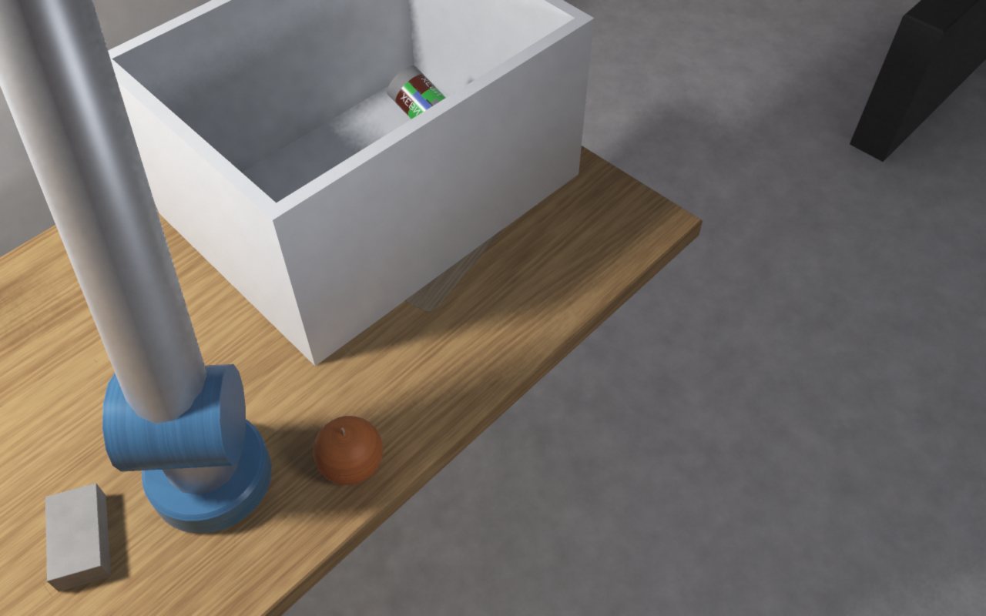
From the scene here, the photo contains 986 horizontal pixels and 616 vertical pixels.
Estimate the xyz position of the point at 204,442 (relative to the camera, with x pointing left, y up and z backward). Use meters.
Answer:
(0.230, -0.107, -0.715)

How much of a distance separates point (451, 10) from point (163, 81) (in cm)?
34.2

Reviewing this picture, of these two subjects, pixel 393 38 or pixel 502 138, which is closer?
pixel 502 138

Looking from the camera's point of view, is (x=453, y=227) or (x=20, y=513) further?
(x=453, y=227)

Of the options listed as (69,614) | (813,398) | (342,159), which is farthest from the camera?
(813,398)

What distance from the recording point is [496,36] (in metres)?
1.03

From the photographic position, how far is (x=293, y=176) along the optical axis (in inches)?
42.64

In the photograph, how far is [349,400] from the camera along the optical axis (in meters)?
0.90

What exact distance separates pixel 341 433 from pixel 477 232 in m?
0.30

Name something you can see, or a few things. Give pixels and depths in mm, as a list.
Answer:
- block (77,537): 782 mm

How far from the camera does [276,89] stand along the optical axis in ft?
3.45

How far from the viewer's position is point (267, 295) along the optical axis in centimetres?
89.8

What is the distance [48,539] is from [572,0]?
81.21 inches

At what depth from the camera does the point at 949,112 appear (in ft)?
7.11

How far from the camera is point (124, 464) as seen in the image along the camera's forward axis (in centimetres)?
72.5

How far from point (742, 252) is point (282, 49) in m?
1.18

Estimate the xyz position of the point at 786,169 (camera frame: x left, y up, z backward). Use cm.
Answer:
(-67.4, 31.7, -205.1)

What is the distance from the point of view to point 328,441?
804mm
